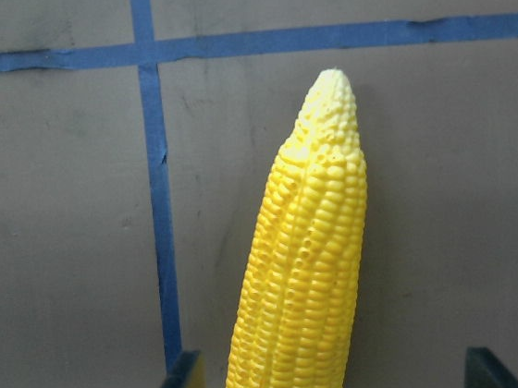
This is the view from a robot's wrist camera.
[INFO] end effector lateral offset to the corn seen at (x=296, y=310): Left: 1.3 cm
[INFO] the corn depth value: 16.2 cm
